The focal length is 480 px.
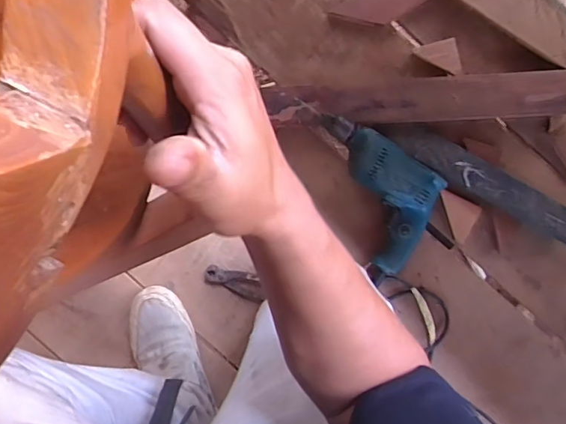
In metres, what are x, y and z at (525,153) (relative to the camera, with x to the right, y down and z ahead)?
(0.371, -0.087, 0.748)

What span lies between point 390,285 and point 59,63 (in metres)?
0.648

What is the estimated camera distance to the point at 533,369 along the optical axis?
0.718 m

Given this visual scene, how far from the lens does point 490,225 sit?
0.730 m

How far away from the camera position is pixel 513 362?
727 millimetres

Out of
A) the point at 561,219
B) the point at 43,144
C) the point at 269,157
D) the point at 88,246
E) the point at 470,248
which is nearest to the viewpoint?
the point at 43,144

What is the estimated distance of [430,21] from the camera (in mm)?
785

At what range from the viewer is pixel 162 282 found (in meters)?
0.812

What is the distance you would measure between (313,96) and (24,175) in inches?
26.54

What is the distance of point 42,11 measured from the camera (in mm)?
167

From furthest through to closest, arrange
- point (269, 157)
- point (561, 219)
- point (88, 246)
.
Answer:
point (561, 219) → point (88, 246) → point (269, 157)

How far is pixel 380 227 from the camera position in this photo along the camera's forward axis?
74.1 cm

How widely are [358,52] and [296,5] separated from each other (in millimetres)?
127

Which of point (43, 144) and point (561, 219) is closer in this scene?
point (43, 144)

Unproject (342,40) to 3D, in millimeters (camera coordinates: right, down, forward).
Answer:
(97, -279, 808)

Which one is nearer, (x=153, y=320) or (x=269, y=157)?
(x=269, y=157)

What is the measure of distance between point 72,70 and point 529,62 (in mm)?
783

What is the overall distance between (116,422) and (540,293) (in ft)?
2.028

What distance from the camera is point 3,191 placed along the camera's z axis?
128 mm

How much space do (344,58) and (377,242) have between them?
309 mm

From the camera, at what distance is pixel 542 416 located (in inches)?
27.75

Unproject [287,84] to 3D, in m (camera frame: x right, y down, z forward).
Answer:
(0.006, -0.205, 0.796)

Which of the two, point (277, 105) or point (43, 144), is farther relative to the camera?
point (277, 105)
